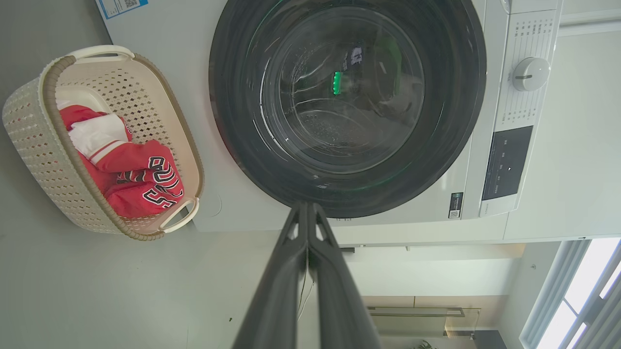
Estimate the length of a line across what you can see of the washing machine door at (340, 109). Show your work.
Physical size ≈ 45.1 cm
Endpoints: (213, 109), (479, 109)
Apparent size = 479 - 213 = 266 px
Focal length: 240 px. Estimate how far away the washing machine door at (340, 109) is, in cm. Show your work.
Depth = focal length × physical size / apparent size = 240 × 45.1 / 266 = 40.7 cm
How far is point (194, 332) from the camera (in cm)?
56.7
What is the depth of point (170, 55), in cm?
39.7
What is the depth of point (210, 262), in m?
0.66
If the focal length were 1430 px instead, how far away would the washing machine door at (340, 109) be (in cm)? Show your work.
Depth = focal length × physical size / apparent size = 1430 × 45.1 / 266 = 242.5 cm
